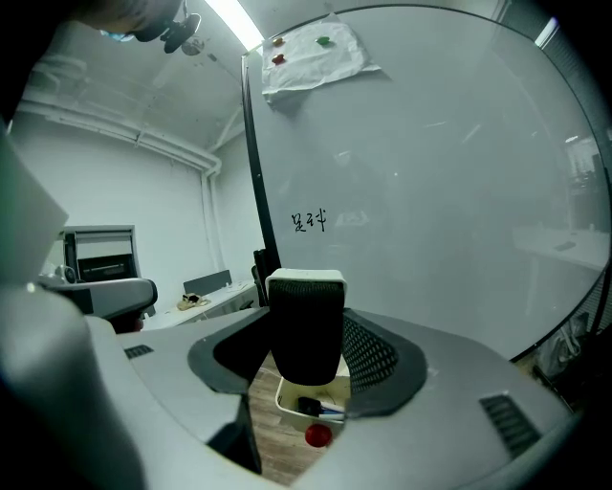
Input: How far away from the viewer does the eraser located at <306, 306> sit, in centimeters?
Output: 8.7
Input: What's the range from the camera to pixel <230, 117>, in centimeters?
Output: 190.5
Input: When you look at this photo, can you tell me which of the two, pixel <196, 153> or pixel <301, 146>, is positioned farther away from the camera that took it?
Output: pixel <196, 153>
